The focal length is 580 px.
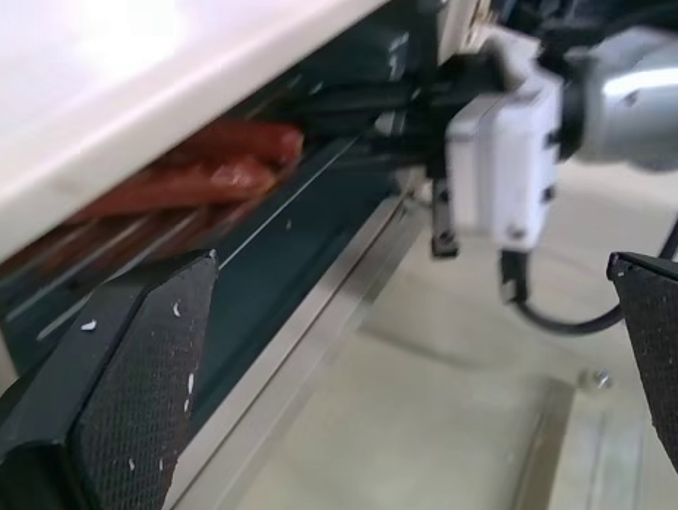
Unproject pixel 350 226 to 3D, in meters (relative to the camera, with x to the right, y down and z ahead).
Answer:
(0.007, -0.017, 0.332)

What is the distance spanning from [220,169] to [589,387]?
214 millimetres

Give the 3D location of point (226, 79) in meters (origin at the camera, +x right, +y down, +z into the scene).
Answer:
(-0.026, -0.040, 0.131)

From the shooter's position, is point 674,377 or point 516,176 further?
point 516,176

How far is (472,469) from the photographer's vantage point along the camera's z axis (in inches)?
10.11

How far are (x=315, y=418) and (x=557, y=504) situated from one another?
11.1 centimetres

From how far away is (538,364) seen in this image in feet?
0.986

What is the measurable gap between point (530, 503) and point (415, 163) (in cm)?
15.5

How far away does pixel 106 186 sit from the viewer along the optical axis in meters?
0.108

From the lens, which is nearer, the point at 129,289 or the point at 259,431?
the point at 129,289

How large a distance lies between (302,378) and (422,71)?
0.151 m

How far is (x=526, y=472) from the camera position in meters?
0.258

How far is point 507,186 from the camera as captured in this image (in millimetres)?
198

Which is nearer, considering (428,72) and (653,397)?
(653,397)

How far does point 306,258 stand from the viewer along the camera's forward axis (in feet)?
1.025

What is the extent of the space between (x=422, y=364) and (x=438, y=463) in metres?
0.052

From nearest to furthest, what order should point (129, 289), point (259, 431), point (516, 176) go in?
1. point (129, 289)
2. point (516, 176)
3. point (259, 431)

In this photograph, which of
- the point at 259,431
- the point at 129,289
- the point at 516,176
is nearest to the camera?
the point at 129,289

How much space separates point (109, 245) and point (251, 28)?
99mm

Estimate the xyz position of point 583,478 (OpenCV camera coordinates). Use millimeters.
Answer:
(109, 100, 257)

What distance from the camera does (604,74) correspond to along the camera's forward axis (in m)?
0.228

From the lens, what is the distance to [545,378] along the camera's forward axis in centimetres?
29.4

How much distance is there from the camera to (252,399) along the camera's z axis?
0.257 meters
